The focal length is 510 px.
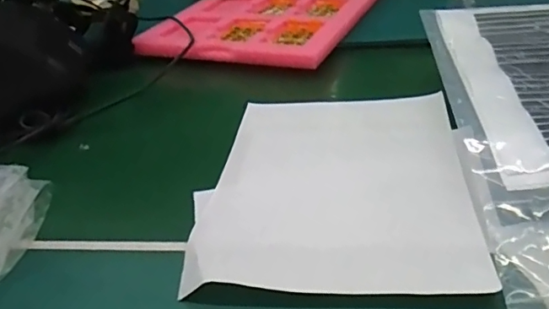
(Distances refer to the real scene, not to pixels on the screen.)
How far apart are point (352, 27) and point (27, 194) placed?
0.492 meters

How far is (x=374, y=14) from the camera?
814 mm

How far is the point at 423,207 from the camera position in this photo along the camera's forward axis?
0.406 meters

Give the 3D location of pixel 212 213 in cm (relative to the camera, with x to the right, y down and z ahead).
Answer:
(-5.2, 4.9, 43.9)

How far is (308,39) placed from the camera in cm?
69.8

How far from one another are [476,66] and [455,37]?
0.203ft

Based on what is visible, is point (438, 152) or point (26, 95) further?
point (26, 95)

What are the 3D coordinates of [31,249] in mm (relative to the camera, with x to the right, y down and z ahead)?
(-189, 74, 416)

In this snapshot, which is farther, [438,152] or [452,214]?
[438,152]

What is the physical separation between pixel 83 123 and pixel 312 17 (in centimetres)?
36.6

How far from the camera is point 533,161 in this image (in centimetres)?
36.3

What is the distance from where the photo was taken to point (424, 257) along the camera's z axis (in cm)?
36.6

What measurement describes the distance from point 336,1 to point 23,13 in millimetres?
469

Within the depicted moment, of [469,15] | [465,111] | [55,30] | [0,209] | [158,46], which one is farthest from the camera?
[158,46]

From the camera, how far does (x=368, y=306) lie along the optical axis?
33.8 cm

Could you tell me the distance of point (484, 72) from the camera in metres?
0.465

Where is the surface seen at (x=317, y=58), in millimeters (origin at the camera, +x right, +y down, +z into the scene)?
(55, -121, 643)

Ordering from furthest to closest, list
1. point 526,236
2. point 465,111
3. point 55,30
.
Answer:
1. point 55,30
2. point 465,111
3. point 526,236

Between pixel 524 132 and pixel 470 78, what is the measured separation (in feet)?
0.303

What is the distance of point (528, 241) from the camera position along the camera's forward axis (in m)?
0.332

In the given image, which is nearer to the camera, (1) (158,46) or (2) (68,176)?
(2) (68,176)

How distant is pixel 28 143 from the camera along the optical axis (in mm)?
582

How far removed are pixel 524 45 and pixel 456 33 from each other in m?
0.070
